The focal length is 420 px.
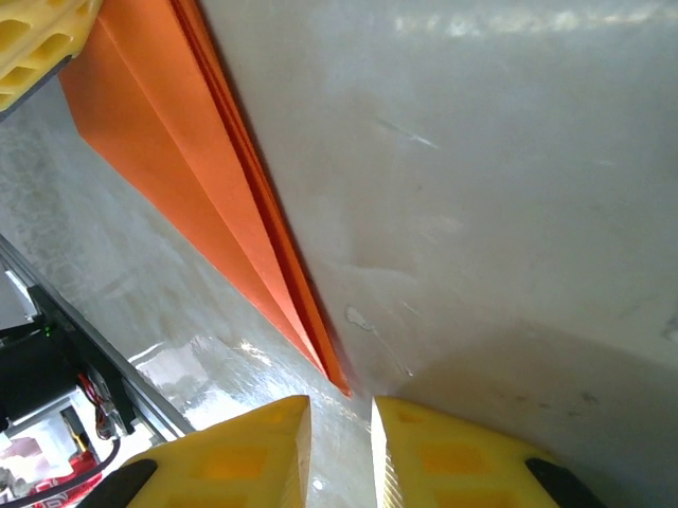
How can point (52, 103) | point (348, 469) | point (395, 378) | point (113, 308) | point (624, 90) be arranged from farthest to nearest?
point (113, 308), point (52, 103), point (348, 469), point (395, 378), point (624, 90)

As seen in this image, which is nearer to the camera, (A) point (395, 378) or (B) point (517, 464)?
(B) point (517, 464)

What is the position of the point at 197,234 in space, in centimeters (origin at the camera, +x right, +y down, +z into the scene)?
(-4.1, -0.7, 12.0)

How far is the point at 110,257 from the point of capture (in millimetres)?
196

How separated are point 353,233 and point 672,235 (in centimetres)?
4.7

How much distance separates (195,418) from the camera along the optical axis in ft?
0.677

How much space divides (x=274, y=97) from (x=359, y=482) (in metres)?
0.101

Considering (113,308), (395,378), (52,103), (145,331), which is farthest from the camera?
(113,308)

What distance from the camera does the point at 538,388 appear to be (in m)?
0.063

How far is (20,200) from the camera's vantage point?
29.6 centimetres

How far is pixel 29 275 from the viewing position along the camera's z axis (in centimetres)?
44.6

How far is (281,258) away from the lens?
0.093 m

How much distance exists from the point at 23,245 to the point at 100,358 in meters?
0.142

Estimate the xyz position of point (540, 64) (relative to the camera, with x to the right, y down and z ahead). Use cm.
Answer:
(2.3, -2.2, 4.6)

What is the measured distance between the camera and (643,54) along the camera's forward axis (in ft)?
0.132

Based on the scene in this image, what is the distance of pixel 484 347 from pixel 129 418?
33.6cm

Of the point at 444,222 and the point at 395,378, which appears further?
the point at 395,378

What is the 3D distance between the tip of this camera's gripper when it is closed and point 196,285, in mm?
70

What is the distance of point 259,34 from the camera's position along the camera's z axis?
74mm

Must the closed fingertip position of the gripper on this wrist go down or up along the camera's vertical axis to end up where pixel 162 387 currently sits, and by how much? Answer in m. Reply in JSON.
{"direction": "down", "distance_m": 0.036}

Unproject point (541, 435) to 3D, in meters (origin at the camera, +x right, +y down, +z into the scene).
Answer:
(0.033, 0.029, 0.067)

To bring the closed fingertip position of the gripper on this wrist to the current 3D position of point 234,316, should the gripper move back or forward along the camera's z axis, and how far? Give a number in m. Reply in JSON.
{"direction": "forward", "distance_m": 0.034}

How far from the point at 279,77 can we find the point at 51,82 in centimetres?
13.2

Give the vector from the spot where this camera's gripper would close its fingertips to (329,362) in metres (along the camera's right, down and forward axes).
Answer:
(-0.003, -0.011, 0.004)

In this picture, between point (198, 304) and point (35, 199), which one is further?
point (35, 199)

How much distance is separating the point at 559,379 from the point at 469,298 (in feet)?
0.056

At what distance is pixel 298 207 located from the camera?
0.086m
